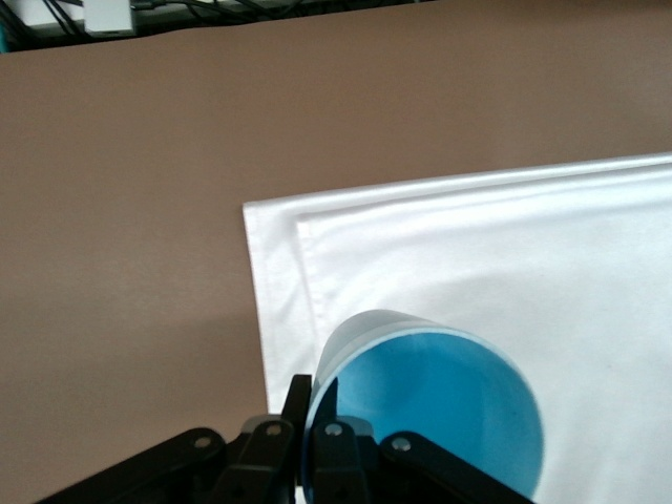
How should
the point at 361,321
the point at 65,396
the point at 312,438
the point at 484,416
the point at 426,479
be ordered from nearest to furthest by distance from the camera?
the point at 426,479, the point at 312,438, the point at 484,416, the point at 361,321, the point at 65,396

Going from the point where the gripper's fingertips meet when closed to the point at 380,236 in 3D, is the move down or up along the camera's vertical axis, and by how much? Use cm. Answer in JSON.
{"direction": "up", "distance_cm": 7.9}

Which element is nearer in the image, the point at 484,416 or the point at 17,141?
the point at 484,416

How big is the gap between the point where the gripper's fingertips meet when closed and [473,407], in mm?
66

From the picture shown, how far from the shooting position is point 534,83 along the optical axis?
34.4cm

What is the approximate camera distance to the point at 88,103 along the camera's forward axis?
0.340 meters

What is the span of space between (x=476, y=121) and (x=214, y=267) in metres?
0.252

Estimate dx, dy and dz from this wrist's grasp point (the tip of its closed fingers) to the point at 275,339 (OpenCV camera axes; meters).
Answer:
(-0.042, 0.006, 0.171)

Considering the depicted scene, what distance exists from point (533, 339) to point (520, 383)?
0.219 meters

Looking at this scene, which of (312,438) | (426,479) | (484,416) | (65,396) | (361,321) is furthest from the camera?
(65,396)

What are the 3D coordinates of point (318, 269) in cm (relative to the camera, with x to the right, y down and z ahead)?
(-1.7, 1.0, 33.4)

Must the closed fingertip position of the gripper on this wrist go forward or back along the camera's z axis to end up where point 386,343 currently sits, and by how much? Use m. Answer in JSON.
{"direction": "forward", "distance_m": 0.035}

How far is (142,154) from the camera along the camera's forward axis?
33.9cm

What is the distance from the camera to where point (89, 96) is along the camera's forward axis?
0.340 meters

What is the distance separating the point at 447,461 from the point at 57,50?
42.2cm

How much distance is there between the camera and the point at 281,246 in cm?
33.4

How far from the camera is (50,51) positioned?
341mm

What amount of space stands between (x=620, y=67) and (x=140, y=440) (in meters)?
0.512

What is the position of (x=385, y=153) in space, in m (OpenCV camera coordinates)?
(0.039, -0.086, 0.342)

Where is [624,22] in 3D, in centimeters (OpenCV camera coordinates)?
(24.4, -20.1, 34.7)

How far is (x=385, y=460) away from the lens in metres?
0.107

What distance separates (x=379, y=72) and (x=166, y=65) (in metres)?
0.180

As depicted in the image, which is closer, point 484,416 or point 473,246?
point 484,416

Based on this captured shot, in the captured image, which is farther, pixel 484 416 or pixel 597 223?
pixel 597 223

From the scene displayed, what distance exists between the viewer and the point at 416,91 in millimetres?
343

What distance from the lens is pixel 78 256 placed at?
1.104 ft

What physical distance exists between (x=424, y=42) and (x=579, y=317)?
0.874ft
